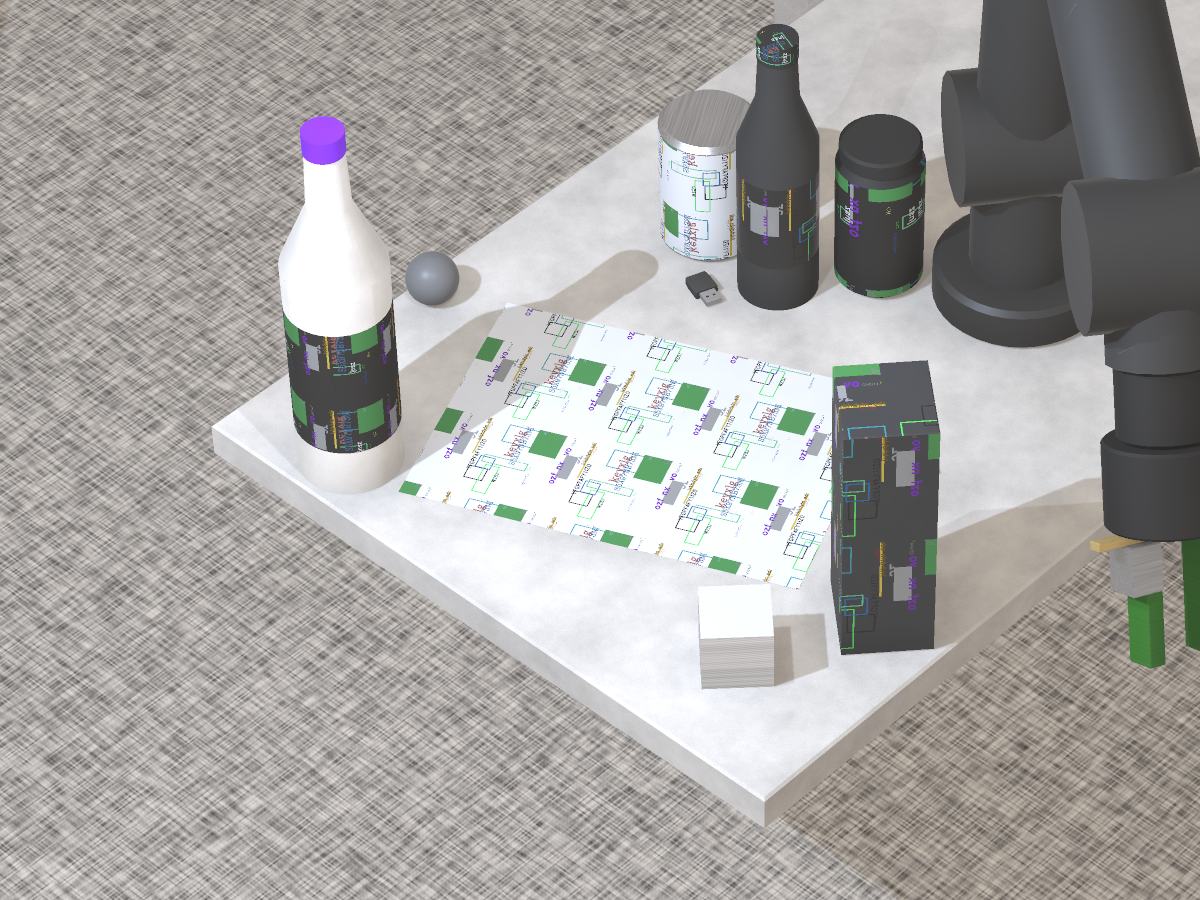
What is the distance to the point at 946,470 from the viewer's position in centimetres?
331.7

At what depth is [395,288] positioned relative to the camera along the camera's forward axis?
15.379 ft

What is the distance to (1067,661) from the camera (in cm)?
429.3

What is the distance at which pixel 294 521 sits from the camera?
4.45m

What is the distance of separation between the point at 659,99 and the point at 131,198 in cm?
55.6

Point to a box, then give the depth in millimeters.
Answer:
[884,506], 3095 millimeters

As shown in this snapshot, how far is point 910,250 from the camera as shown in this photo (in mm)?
3421

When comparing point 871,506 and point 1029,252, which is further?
point 1029,252

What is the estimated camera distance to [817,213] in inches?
134.07

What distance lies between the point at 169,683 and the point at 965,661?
1.26m

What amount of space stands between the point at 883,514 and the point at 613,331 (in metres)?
0.40

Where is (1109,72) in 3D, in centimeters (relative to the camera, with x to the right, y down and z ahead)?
(31.8, -23.6, 294.3)

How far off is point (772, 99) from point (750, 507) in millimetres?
289

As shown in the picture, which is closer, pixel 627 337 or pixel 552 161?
pixel 627 337

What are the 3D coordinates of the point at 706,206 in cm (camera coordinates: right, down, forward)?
(7.8, -17.8, 344.2)

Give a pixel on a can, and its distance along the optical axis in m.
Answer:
(699, 173), 3.421 m

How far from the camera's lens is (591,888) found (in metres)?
4.11

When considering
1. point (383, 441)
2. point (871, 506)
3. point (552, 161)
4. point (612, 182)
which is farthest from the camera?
point (552, 161)

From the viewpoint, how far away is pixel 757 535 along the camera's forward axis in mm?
3275
